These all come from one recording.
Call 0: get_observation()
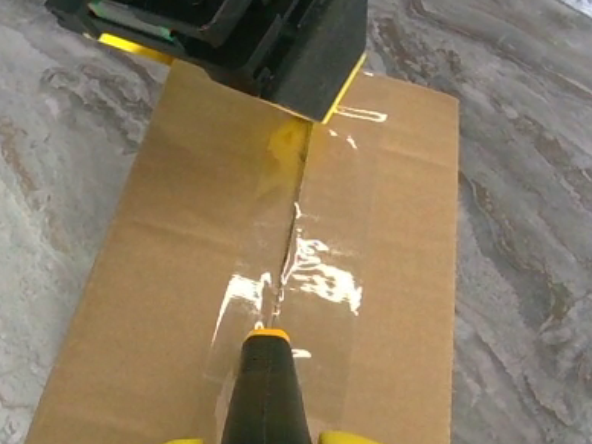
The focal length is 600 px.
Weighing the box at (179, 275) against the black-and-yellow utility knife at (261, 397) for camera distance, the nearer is the black-and-yellow utility knife.
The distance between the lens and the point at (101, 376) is 0.18 meters.
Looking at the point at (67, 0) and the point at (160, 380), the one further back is the point at (67, 0).
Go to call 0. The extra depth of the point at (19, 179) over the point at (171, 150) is 0.17 meters.
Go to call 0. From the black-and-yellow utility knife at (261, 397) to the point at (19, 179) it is 0.36 meters.
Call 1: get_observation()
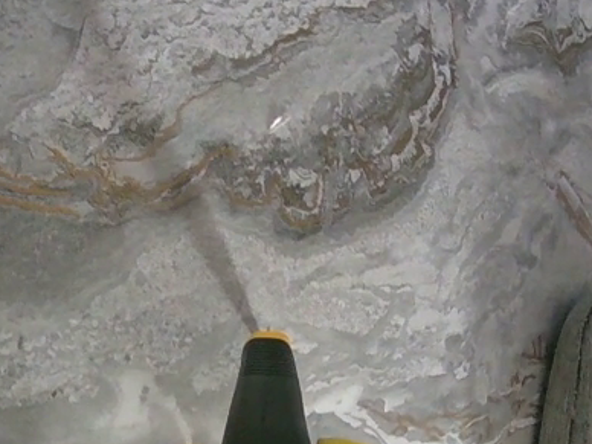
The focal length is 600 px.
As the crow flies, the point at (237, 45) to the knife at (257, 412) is 0.14 meters.
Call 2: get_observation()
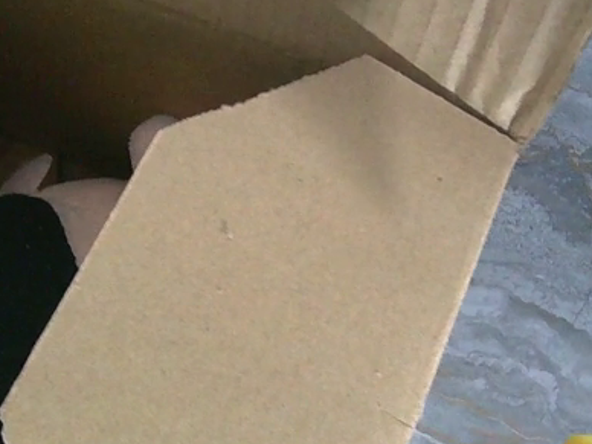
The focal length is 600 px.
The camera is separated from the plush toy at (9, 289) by 0.20 meters.
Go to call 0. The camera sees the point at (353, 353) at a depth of 0.20 meters.
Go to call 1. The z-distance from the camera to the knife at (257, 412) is 0.09 meters.
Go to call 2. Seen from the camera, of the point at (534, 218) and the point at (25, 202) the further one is the point at (534, 218).
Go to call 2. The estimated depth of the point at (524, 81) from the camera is 0.11 meters.
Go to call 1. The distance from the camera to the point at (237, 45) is 0.19 meters.
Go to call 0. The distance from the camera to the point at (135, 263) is 0.20 meters.
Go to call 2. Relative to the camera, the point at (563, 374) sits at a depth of 0.27 meters.
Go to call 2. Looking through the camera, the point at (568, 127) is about 0.31 meters away.
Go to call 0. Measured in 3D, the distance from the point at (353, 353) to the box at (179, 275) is 0.06 meters.
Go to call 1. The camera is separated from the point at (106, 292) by 0.17 meters.
